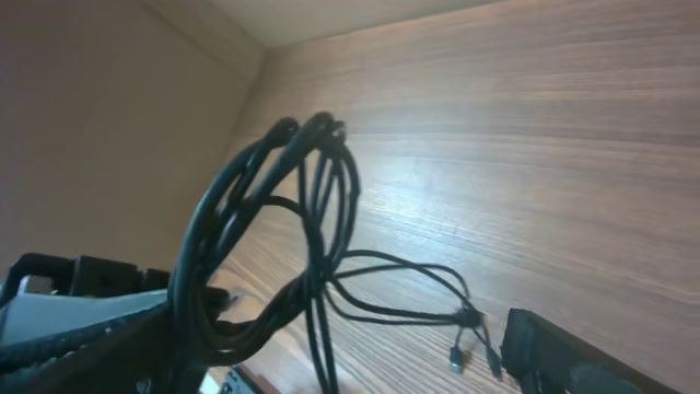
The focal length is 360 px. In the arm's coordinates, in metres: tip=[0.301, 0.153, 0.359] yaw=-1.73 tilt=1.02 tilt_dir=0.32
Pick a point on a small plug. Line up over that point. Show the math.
Small plug: pixel (455, 354)
Spot straight below the gripper: (563, 351)
Gap right in the picture ≈ -0.118 m
Gap up in the picture ≈ -0.001 m
Picture right, in the arm's axes = (cos(yaw), sin(yaw)) = (cos(-1.73), sin(-1.73)) = (-0.159, -0.987)
Picture up, in the arm's axes = (-sin(yaw), cos(yaw)) = (0.987, -0.159)
Move = gap right × picture right + gap up × picture up = -0.118 × (-0.159, -0.987) + (-0.001) × (0.987, -0.159) = (0.018, 0.117) m
Goal = tip + move = (0.301, 0.153) + (0.018, 0.117) = (0.319, 0.270) m
Distance to move = √(0.018² + 0.117²) = 0.118 m
Lined up before moving (within 0.02 m)? 0.118 ≥ 0.02, so no
